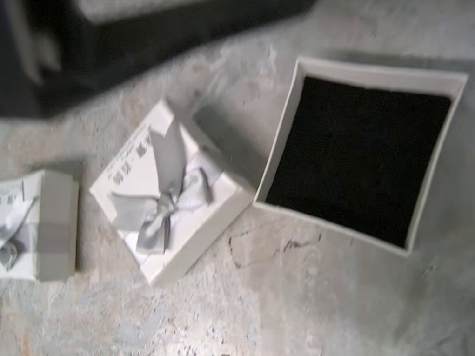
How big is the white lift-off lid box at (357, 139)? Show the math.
Real span ≈ 7.4 cm
Endpoints: (282, 115), (435, 165)
Span in the image = √((435 − 282)² + (165 − 115)²) = 161 px
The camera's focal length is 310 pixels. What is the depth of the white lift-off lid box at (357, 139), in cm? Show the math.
Distance from the camera = focal length × real span / span in the image = 310 × 7.4 / 161 = 14.2 cm
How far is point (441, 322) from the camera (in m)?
0.150
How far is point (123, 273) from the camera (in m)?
0.228
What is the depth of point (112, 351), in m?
0.225
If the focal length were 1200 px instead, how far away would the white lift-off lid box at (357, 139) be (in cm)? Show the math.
Distance from the camera = focal length × real span / span in the image = 1200 × 7.4 / 161 = 55.2 cm
